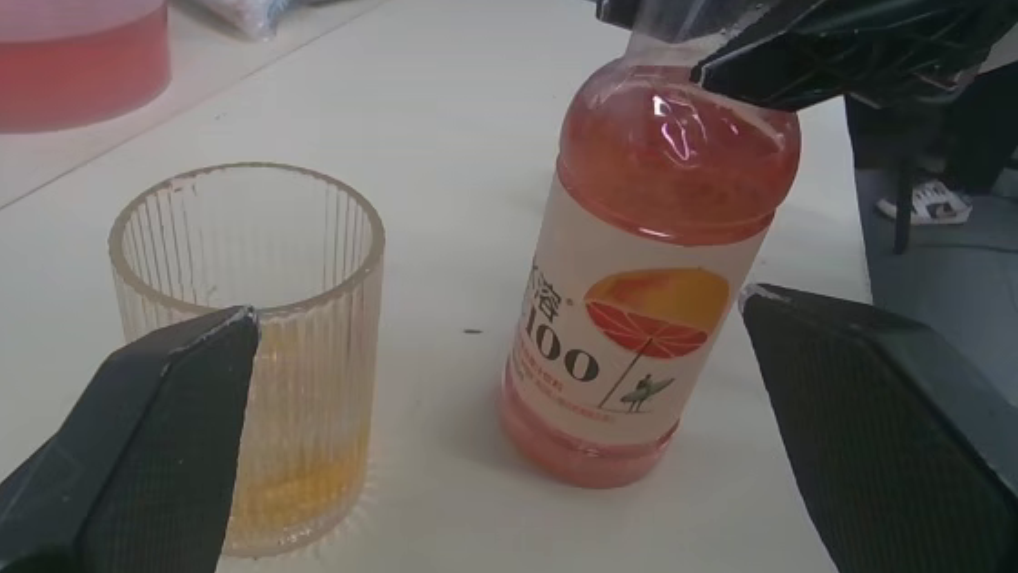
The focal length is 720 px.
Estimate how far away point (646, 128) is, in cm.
17.0
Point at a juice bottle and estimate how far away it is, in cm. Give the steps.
Position in the image: (673, 180)
Edge pixels: (570, 107), (796, 172)
Size in the image = sqrt((796 - 570)**2 + (172 - 107)**2) = 235 px
Physical size ~ 5.7 cm
Depth = focal length * physical size / size in the image = 720 * 5.7 / 235 = 17.5 cm
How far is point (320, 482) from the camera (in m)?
0.207
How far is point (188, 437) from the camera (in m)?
0.074
